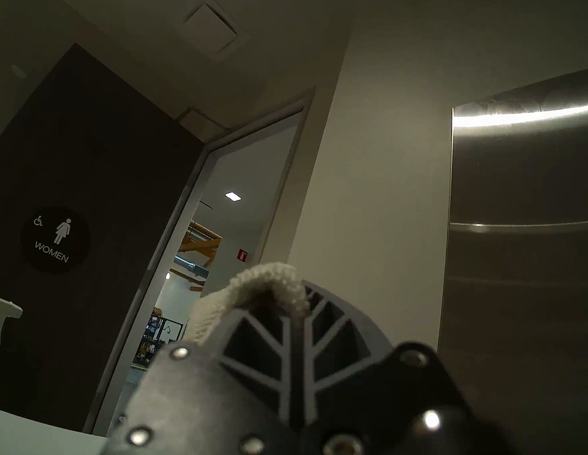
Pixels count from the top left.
(1) Which is closest to the camera between point <444, 330> and point <22, 167>?
Solution: point <444, 330>
(2) Which is closest to the camera between point <314, 78> and point <543, 411>?
Solution: point <543, 411>
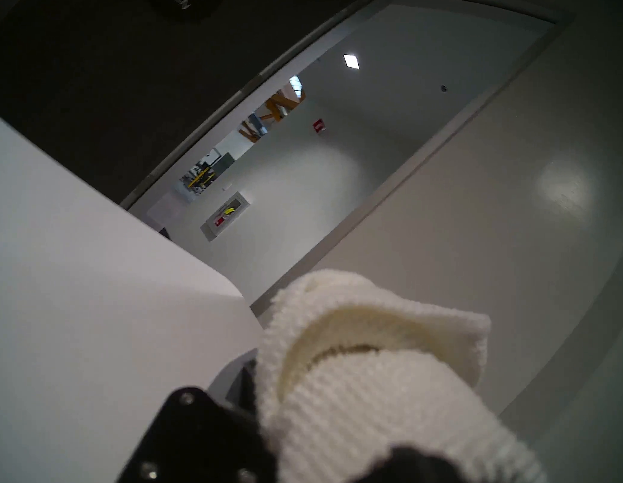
(3) Which is closest to the camera between point <214, 236> and point <490, 158>?
Solution: point <490, 158>
(4) Which is closest to the camera between point <136, 164> and point <102, 464>?
Solution: point <102, 464>
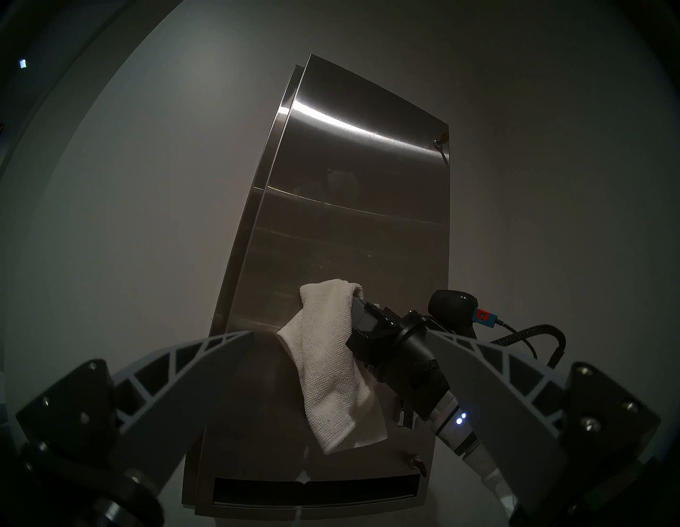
(5) Which is closest to the camera between point <262, 406> and point <199, 139>?
Solution: point <262, 406>
(6) Which is closest to the camera between point <338, 302> and point <286, 182>?
Solution: point <338, 302>
